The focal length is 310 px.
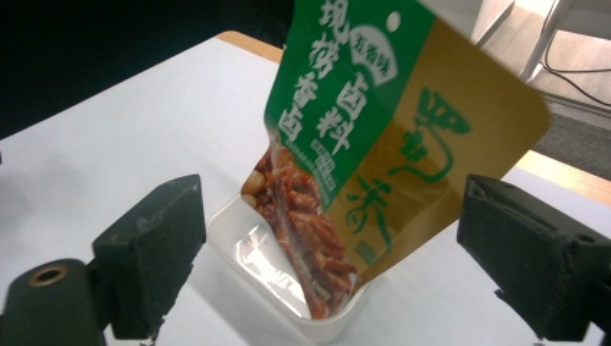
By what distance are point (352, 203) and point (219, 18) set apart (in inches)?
56.01

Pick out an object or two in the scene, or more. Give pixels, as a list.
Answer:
- clear plastic tub (316, 330)

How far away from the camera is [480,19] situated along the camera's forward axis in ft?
4.786

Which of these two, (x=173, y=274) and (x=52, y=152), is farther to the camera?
(x=52, y=152)

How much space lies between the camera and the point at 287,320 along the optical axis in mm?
260

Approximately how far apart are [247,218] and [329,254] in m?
0.141

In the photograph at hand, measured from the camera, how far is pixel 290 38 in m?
0.209

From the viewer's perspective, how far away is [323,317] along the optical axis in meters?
0.247

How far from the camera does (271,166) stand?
0.910 feet

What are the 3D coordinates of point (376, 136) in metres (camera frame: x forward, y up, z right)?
(0.165, 0.019, 0.038)

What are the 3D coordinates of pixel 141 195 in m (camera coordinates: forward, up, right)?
(0.363, -0.026, -0.190)

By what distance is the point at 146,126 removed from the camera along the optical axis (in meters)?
0.446

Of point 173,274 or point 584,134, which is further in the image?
point 584,134

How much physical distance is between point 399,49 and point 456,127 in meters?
0.043

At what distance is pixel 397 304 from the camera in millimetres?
261

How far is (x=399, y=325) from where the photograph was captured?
0.824ft

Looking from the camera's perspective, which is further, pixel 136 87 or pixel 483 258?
pixel 136 87
